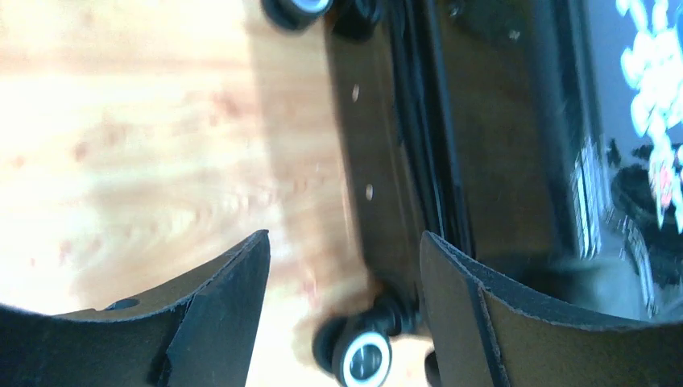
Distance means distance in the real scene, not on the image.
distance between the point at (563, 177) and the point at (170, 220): 26.9 cm.
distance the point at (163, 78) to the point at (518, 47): 25.8 cm.
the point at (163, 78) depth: 27.7 cm.
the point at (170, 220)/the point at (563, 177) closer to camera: The point at (563, 177).
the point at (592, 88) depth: 19.0 cm.
